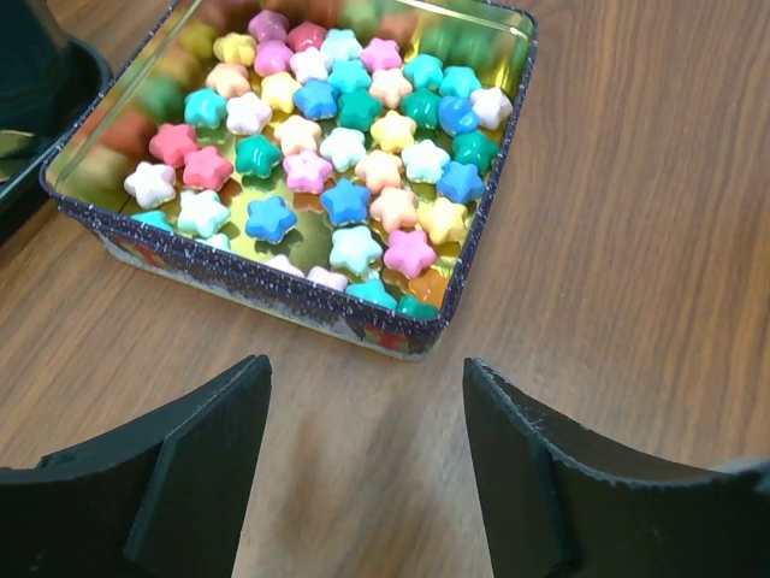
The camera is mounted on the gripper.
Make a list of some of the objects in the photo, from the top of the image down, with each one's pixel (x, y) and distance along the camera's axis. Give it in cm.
1. star-shaped bead: [308, 64], 25.6 cm
2. star-shaped bead: [229, 81], 25.2 cm
3. star-shaped bead: [278, 89], 25.0 cm
4. star-shaped bead: [317, 100], 24.5 cm
5. star-shaped bead: [492, 106], 24.6 cm
6. star-shaped bead: [247, 113], 24.1 cm
7. star-shaped bead: [392, 133], 24.0 cm
8. star-shaped bead: [297, 134], 24.0 cm
9. star-shaped bead: [344, 147], 23.8 cm
10. star-shaped bead: [255, 155], 23.1 cm
11. star-shaped bead: [379, 170], 23.3 cm
12. star-shaped bead: [460, 183], 22.7 cm
13. star-shaped bead: [152, 186], 22.0 cm
14. star-shaped bead: [345, 204], 22.1 cm
15. star-shaped bead: [394, 207], 22.4 cm
16. star-shaped bead: [202, 214], 21.6 cm
17. star-shaped bead: [270, 219], 21.5 cm
18. star-shaped bead: [444, 220], 22.0 cm
19. star-shaped bead: [354, 249], 21.6 cm
20. star-shaped bead: [410, 254], 21.2 cm

